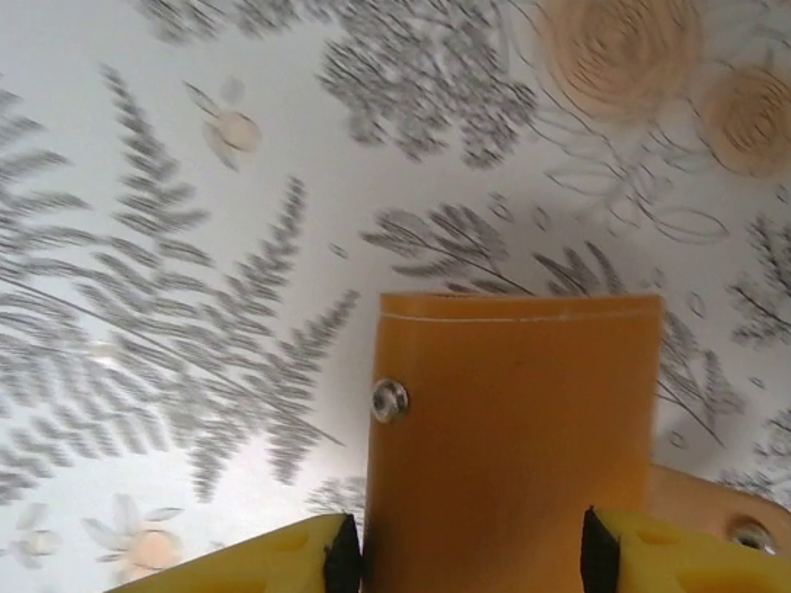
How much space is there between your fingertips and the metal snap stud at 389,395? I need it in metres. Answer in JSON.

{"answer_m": 0.027}

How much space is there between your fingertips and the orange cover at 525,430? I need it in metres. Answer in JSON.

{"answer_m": 0.022}

